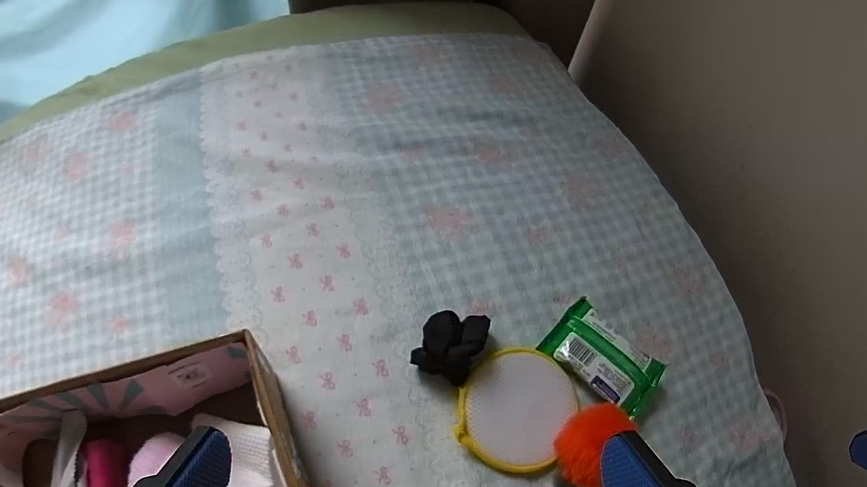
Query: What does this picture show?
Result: A bed with a patterned cover holds a box of soft items at the lower left and a few small objects near the lower right, with dark gripper tips at the bottom edge.
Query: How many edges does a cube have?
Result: A cube has twelve edges.
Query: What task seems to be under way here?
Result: Tidying small items into a box
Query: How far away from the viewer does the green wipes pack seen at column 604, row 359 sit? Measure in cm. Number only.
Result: 37.2
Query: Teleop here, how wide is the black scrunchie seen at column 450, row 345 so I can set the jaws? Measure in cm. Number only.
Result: 5.2
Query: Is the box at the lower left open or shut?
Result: The box is open at the top.
